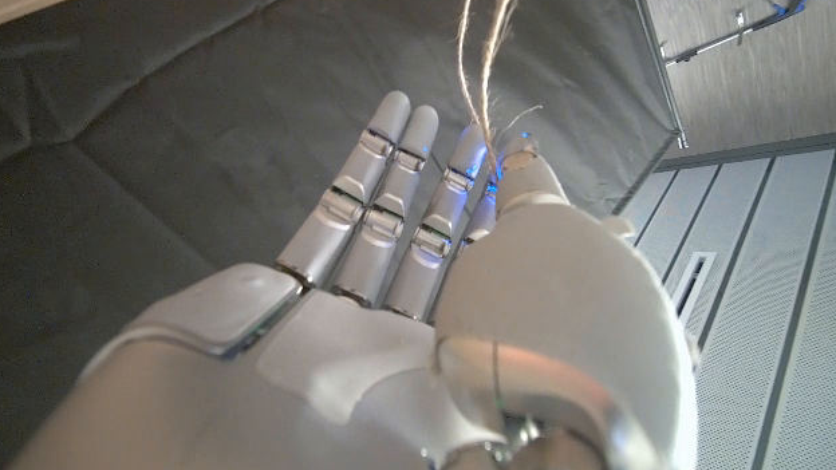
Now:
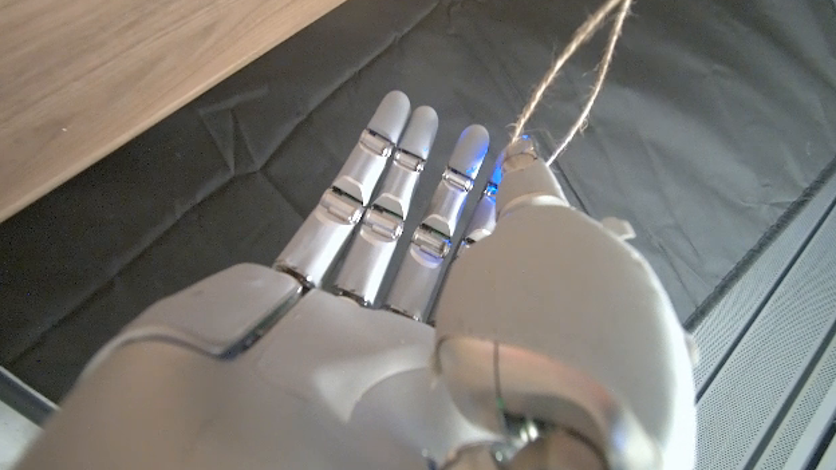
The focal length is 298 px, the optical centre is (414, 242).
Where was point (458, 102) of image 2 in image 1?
[335, 89]
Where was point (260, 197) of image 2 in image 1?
[74, 174]
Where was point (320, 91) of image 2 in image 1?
[159, 54]
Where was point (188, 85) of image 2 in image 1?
out of view
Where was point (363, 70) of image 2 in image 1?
[217, 37]
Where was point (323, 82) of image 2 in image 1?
[163, 44]
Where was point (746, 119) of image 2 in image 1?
[589, 129]
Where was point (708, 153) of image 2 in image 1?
[561, 155]
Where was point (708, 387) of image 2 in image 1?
hidden
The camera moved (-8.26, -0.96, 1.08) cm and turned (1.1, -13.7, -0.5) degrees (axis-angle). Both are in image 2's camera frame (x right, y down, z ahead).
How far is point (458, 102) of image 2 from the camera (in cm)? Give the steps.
In image 1: (335, 89)
Lens distortion: small, but non-square pixels can throw off triangulation
Estimated depth ≈ 47.9 cm
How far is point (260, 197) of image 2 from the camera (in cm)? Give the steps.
In image 1: (74, 174)
Lens distortion: small
Without the rotation = (74, 174) rotated by (-1.1, 13.7, 0.5) degrees = (206, 190)
Disparity in x = 206 - 260 = -54 px
Pixels from centre = 206 - 414 = -208 px
Depth = (focal length * move right - pixels from centre * move ahead) / disparity = (298 * (-8.26) - (-208) * 1.08) / (-54) = (-2461.48 - (-224.64)) / (-54) = -2236.84 / (-54) = 41.4 cm
